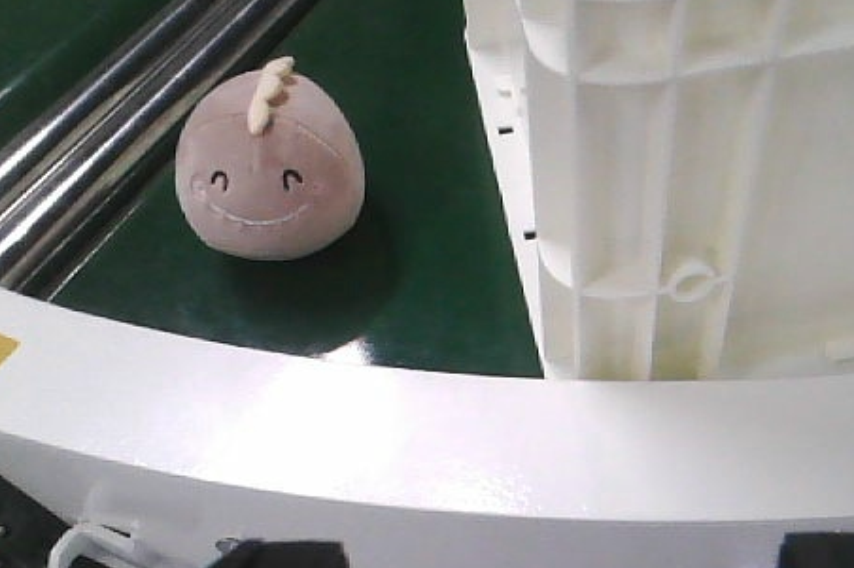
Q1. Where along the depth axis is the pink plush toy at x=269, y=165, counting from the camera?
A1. Maybe 40.2 cm.

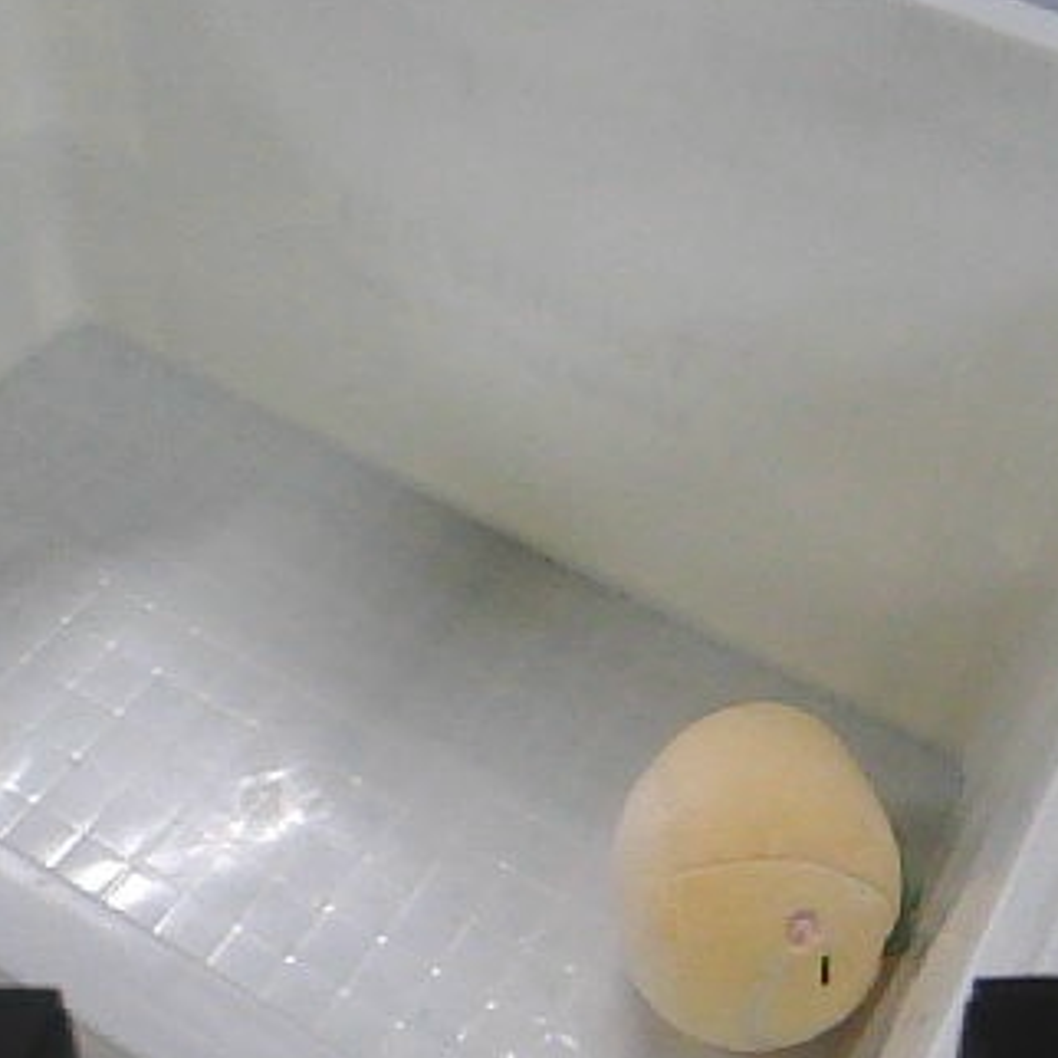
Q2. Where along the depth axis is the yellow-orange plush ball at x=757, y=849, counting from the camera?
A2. Maybe 37.6 cm.

